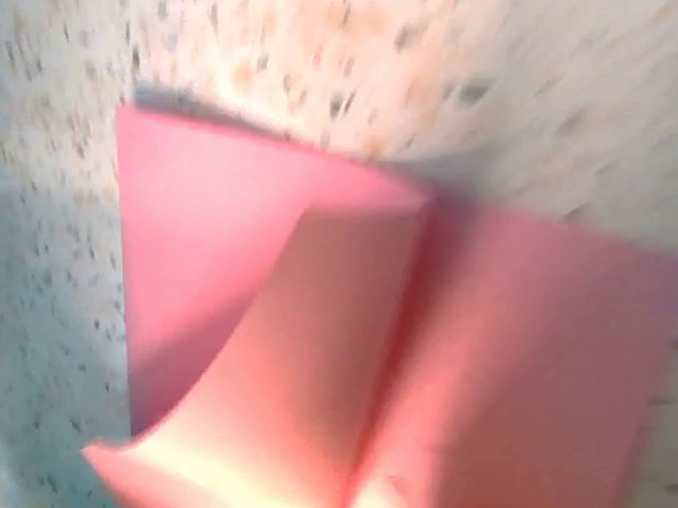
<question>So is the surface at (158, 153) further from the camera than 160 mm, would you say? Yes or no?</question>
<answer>No</answer>
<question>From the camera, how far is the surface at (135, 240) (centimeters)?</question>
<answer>13 cm or so.</answer>
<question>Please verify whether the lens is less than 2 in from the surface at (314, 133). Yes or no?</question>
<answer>No</answer>
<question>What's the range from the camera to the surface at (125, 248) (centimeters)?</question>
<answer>It's 13 cm away.</answer>
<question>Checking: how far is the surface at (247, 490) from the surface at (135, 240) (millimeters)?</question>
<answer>That's roughly 51 mm.</answer>
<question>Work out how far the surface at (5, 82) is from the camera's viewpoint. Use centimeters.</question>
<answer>15 cm.</answer>
